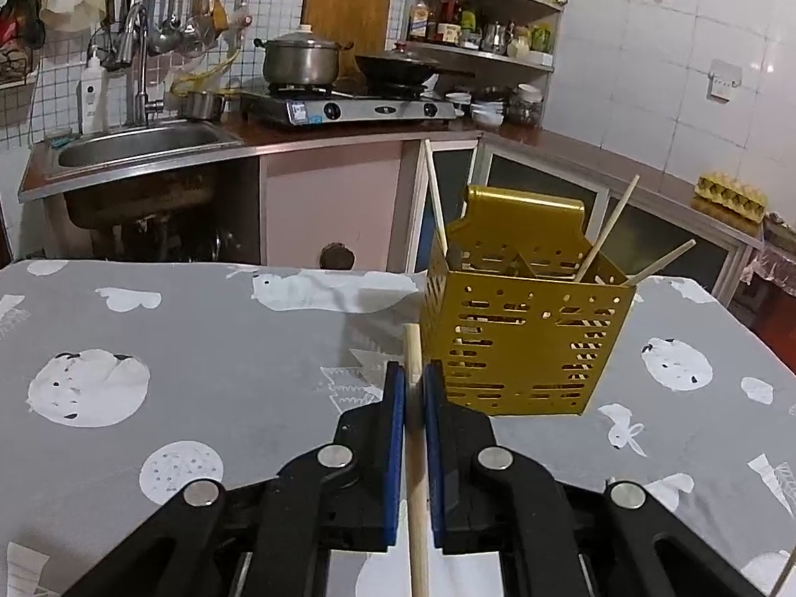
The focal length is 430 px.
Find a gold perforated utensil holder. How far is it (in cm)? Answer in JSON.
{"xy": [522, 340], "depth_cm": 30.3}
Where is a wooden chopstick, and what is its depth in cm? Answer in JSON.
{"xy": [414, 358], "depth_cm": 12.7}
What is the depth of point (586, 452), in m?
0.307
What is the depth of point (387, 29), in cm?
172.3
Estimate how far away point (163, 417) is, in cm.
27.1
